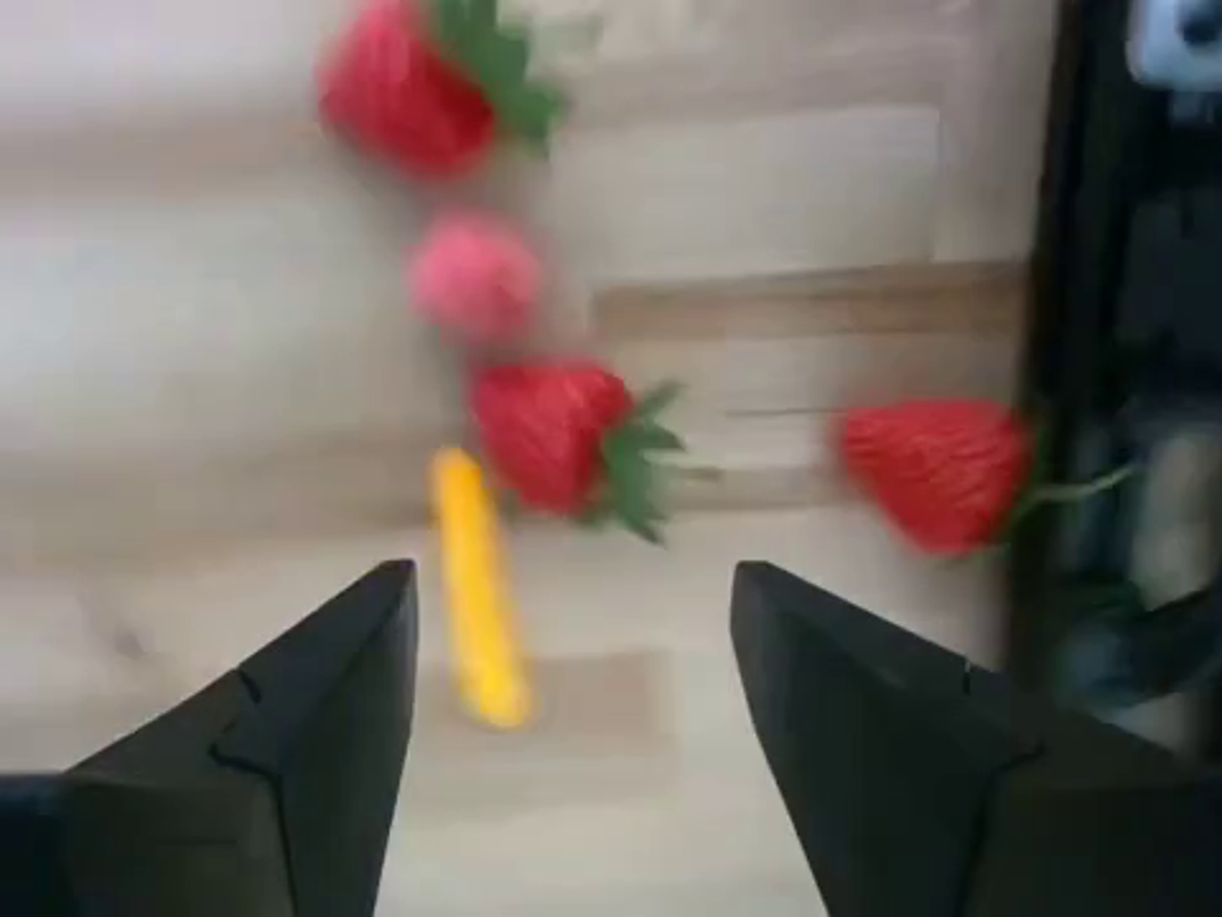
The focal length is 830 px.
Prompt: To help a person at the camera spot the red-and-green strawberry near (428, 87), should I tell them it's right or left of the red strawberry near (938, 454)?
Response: left

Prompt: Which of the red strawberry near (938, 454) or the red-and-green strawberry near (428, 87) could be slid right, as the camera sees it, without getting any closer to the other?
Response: the red strawberry

